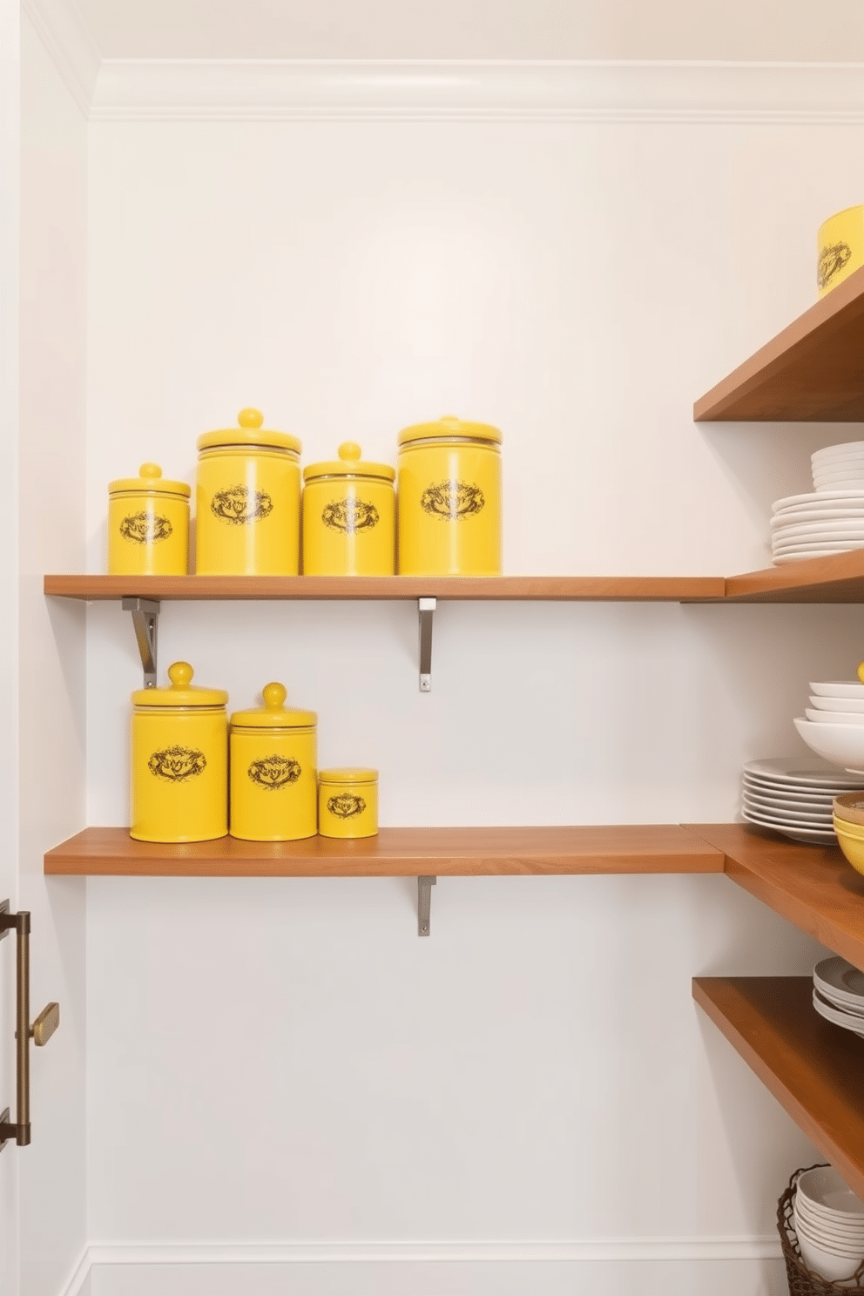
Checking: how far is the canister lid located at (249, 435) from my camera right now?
Roughly 5.8 feet
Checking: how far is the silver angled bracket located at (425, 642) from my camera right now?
Roughly 6.2 feet
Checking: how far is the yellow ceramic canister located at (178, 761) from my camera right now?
Roughly 5.8 feet
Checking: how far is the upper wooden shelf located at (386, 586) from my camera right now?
Roughly 5.7 feet
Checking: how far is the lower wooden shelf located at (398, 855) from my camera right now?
Roughly 5.7 feet
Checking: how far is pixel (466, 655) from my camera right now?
Roughly 6.4 feet
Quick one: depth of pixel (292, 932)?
Roughly 6.4 feet
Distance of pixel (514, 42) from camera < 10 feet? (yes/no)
Yes
